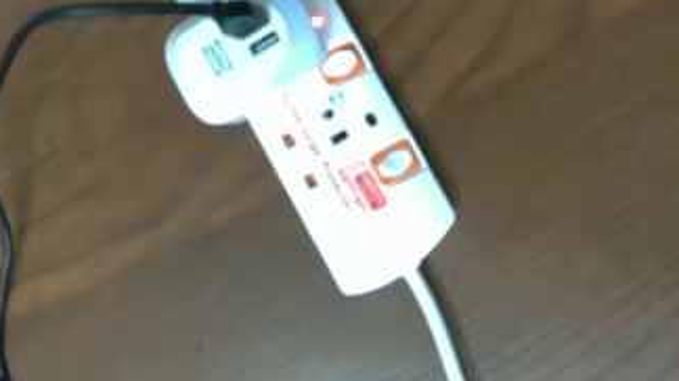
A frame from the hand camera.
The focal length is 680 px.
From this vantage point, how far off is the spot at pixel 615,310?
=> 334 millimeters
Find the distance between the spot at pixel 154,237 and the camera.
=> 367 millimeters
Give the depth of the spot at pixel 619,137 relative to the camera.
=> 330 millimeters
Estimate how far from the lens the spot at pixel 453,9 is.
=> 339 millimeters
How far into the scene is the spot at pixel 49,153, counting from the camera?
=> 373 millimeters
